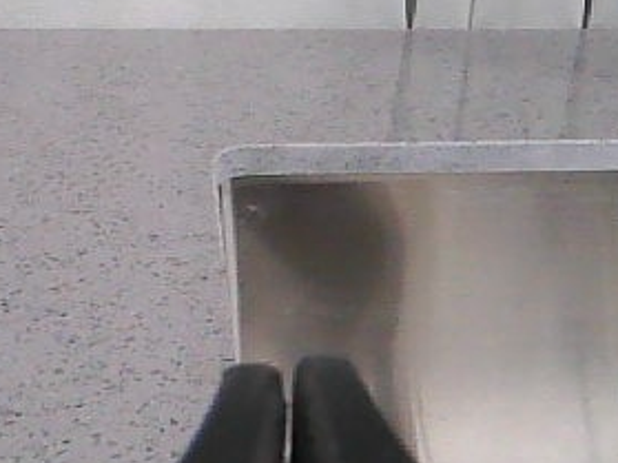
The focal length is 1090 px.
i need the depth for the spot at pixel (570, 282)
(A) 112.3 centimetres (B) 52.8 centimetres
(B) 52.8 centimetres
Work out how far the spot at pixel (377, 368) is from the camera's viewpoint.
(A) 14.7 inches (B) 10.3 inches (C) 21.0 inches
(C) 21.0 inches
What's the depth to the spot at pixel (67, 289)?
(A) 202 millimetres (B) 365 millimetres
(B) 365 millimetres
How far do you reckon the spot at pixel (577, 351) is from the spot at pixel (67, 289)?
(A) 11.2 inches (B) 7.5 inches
(A) 11.2 inches
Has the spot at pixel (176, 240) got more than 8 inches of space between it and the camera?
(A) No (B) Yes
(B) Yes
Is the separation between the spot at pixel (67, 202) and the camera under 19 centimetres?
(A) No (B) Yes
(A) No
